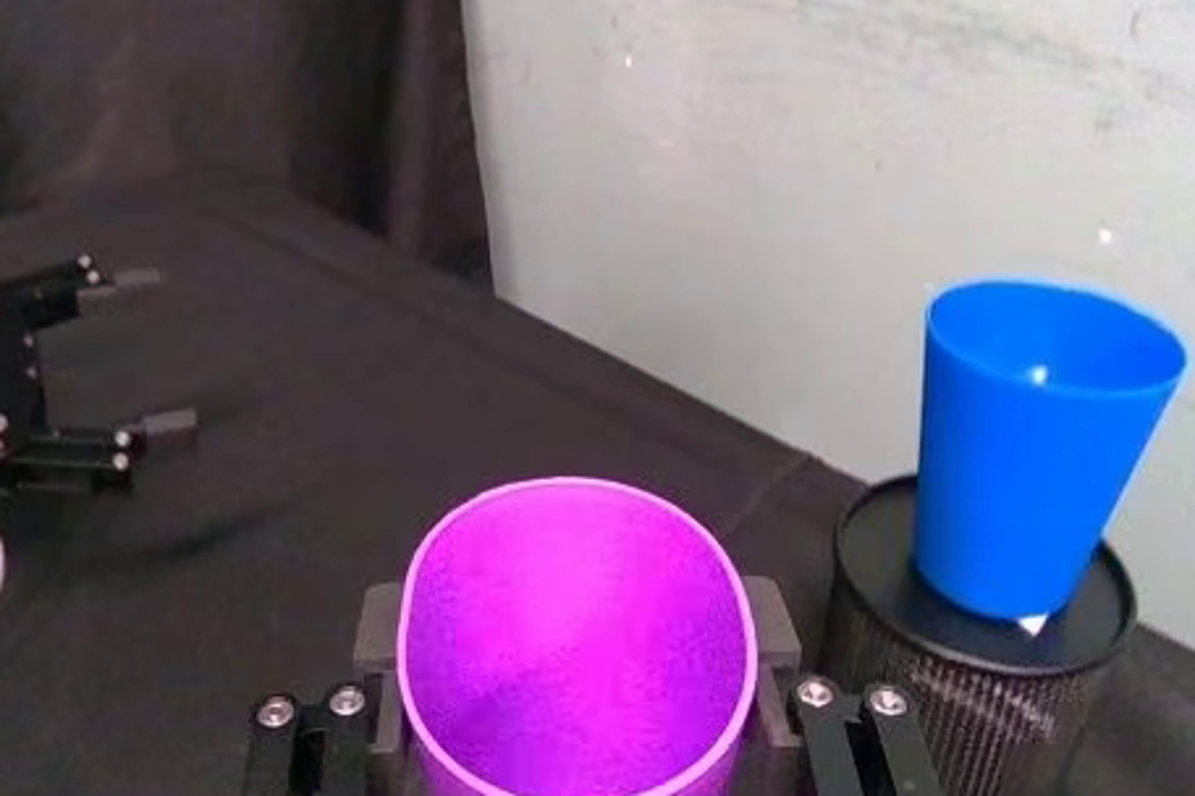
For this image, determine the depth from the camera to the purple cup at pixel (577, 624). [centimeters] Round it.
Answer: About 17 centimeters
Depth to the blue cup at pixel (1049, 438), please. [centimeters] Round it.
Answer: About 25 centimeters
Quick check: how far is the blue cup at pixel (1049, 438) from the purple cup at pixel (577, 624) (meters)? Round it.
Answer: About 0.15 meters
